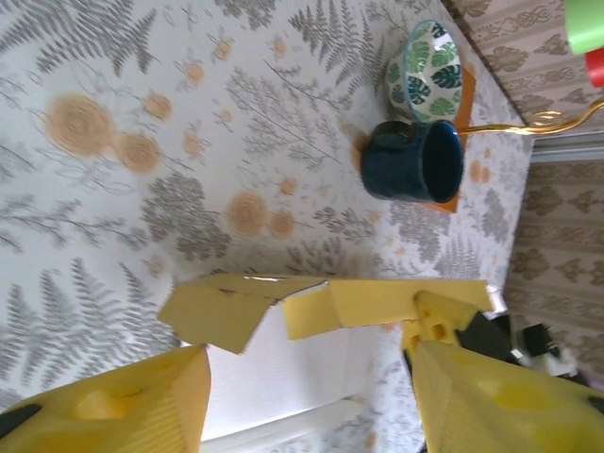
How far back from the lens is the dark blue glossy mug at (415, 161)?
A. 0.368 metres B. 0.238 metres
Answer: A
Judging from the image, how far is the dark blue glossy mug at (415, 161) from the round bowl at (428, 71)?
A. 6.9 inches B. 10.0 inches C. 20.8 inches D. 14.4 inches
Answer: A
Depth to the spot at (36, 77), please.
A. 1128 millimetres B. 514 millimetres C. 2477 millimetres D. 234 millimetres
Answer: D
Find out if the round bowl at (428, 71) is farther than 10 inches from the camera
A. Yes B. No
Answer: A
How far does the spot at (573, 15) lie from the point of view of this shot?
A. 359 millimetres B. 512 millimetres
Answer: A
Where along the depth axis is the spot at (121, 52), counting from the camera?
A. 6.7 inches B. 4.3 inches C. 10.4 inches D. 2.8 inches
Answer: C
